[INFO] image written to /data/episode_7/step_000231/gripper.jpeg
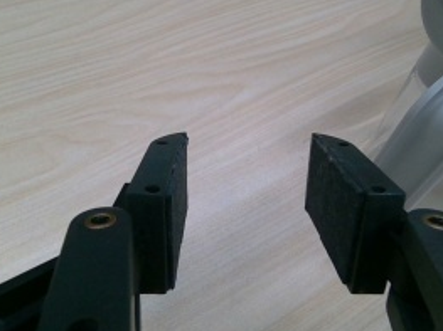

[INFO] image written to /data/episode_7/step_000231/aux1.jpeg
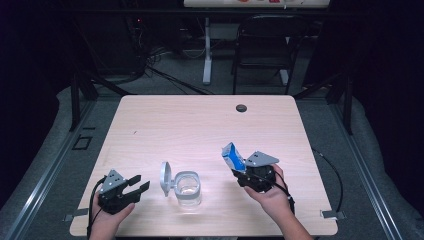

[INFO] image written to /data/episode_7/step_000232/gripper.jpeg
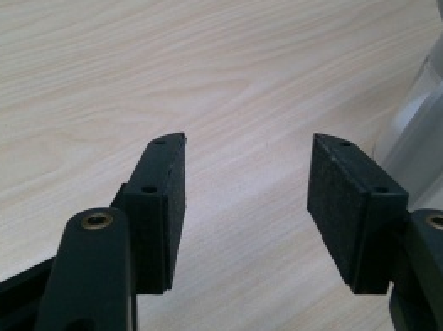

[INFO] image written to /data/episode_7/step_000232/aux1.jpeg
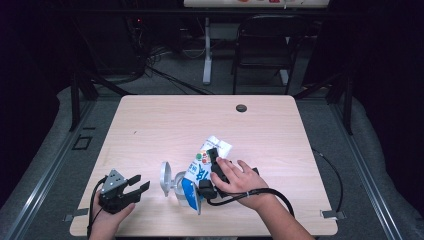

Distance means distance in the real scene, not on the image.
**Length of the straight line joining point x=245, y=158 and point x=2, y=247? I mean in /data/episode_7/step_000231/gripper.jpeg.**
About 12.7 cm

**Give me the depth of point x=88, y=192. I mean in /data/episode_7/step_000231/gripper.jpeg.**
About 18.6 cm

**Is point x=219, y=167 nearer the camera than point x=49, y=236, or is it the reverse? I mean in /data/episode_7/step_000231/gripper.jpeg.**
Point x=49, y=236

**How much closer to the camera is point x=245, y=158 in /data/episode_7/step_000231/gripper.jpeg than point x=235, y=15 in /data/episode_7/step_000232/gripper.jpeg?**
8.0 cm

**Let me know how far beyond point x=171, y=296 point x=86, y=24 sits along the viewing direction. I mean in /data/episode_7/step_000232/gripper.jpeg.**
About 11.3 cm

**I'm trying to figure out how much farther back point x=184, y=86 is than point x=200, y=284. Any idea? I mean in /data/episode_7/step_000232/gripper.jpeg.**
About 7.5 cm

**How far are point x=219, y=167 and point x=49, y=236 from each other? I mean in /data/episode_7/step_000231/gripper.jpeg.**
About 9.1 cm

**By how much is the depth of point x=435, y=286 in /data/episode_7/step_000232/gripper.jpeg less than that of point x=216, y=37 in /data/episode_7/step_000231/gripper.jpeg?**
21.4 cm

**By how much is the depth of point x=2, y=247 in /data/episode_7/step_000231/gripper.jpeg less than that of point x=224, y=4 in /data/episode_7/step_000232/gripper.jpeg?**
13.1 cm

